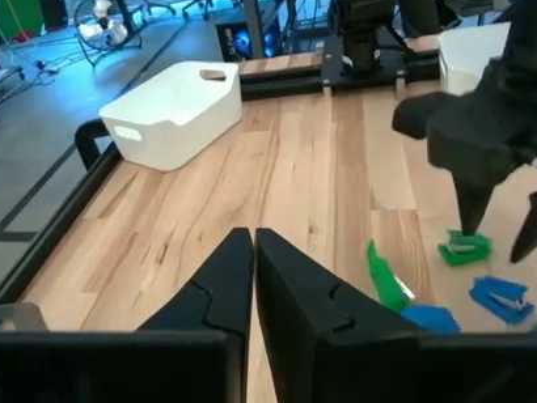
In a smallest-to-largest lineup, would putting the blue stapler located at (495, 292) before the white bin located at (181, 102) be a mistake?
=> no
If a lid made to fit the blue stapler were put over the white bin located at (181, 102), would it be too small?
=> yes
